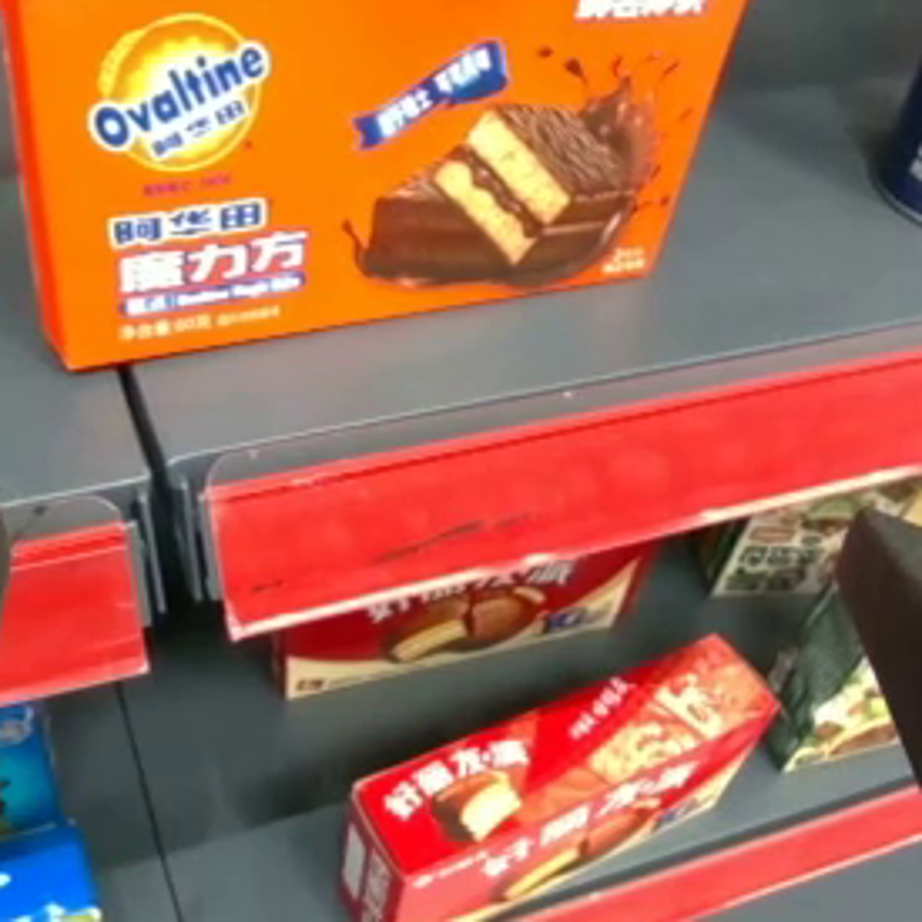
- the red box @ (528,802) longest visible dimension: 24.5cm.
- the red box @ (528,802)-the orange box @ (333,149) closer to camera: The orange box.
